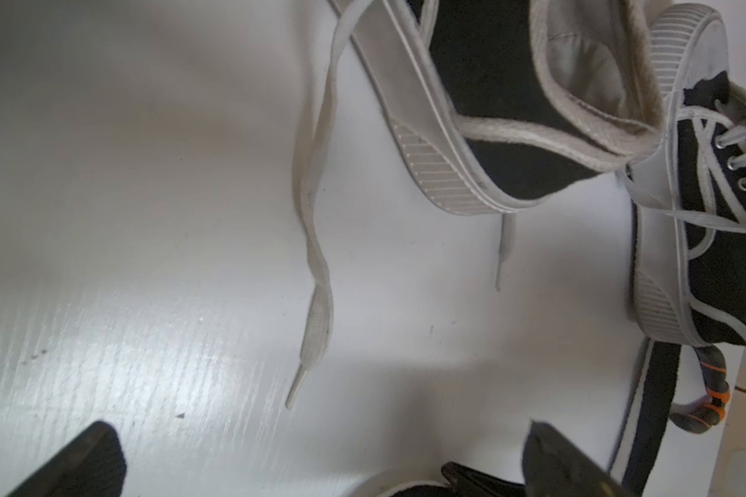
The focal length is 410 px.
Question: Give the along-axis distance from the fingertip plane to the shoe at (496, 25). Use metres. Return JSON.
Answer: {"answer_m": 0.073}

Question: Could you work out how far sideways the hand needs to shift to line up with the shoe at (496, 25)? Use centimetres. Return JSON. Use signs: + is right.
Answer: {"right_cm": 5.3}

